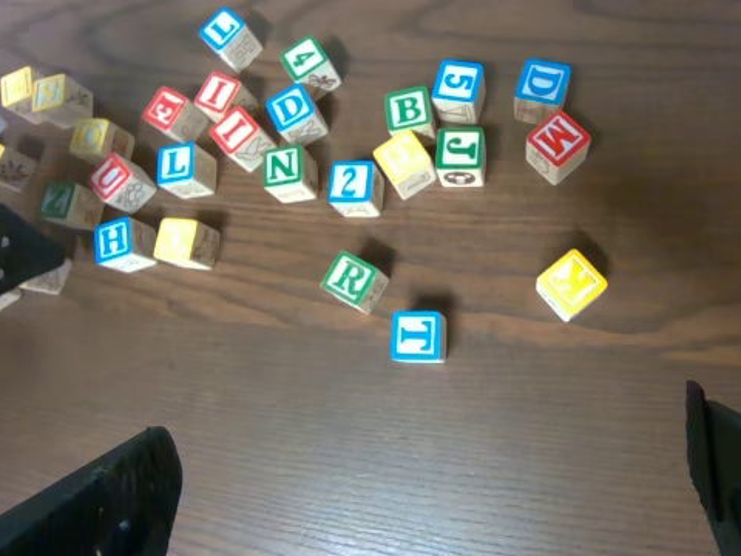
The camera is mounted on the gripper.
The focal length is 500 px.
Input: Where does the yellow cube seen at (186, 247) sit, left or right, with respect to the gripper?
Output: left
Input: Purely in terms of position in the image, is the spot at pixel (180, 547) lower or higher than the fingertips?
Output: lower
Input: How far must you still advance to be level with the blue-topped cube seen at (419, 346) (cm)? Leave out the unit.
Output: 18.9
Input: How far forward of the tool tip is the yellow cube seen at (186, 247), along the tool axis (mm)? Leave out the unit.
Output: 256
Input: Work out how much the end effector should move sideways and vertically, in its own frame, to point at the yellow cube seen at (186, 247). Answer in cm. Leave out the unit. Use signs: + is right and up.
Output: -16.7, -5.8
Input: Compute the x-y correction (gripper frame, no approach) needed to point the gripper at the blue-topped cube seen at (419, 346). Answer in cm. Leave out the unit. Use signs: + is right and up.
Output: -0.2, -9.5
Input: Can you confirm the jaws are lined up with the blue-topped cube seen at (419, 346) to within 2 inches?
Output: no
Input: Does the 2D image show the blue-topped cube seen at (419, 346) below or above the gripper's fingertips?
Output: above
